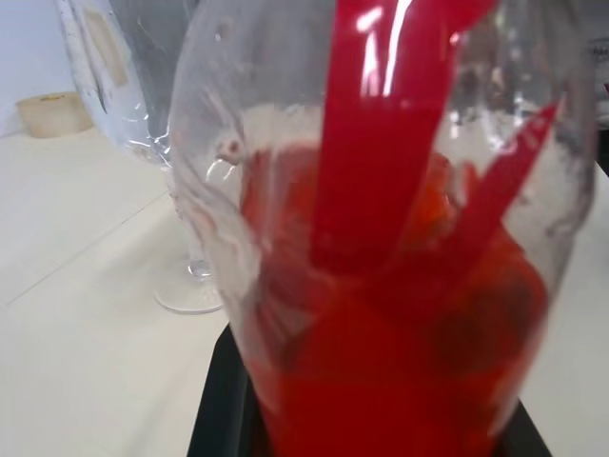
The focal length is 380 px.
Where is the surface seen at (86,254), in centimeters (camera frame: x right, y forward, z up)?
(-17.4, 29.6, -1.9)

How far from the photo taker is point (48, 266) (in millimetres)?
285

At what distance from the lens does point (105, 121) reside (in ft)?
0.570

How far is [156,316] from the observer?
0.231 m

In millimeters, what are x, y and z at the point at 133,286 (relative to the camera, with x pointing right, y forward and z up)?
(-118, 259, -39)

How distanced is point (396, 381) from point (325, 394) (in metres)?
0.011

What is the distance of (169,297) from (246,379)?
19.8cm

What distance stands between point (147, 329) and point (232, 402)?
0.597 feet

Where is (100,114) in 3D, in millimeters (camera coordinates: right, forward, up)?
(-95, 172, 54)

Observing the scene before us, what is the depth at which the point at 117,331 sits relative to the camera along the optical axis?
22.2 cm

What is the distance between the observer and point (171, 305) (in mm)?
236

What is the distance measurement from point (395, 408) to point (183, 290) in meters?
0.215

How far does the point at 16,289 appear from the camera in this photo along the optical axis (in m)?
0.260

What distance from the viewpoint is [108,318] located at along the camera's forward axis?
232 mm

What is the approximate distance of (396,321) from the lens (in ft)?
0.242

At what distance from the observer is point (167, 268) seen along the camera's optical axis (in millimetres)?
272
